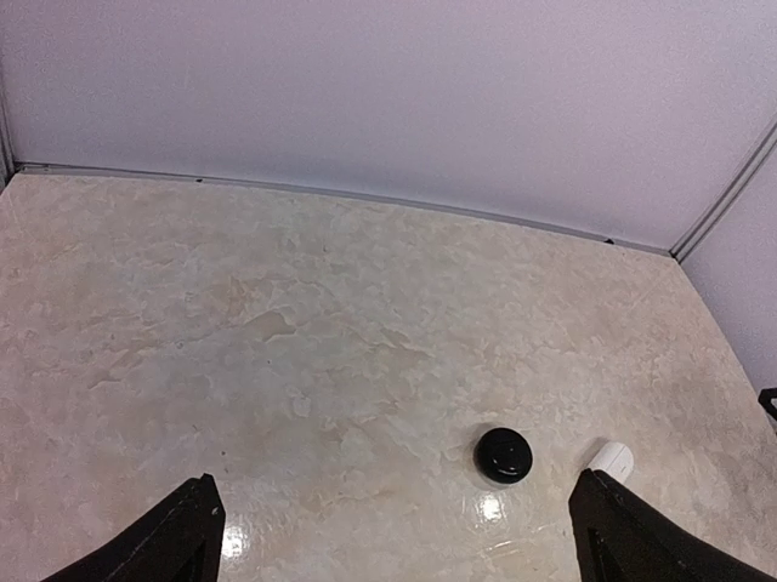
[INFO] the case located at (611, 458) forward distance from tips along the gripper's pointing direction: 6.9 in
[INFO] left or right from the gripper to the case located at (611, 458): right
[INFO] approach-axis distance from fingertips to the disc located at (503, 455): 6.5 in
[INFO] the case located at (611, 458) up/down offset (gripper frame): down 8.0 in
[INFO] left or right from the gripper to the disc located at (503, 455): right
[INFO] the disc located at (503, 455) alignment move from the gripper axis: right 3.5 in; down 6.7 in
